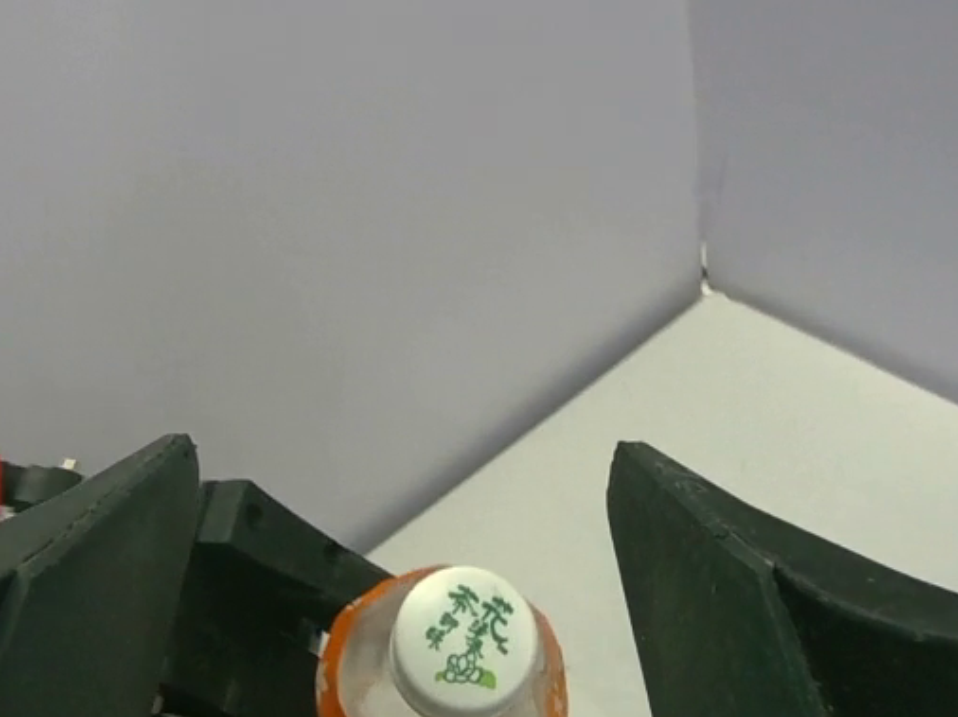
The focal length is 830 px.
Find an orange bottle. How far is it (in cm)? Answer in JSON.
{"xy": [442, 680], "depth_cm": 16.4}
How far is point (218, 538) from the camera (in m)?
0.24
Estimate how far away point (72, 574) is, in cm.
9.4
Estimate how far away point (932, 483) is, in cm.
73.2
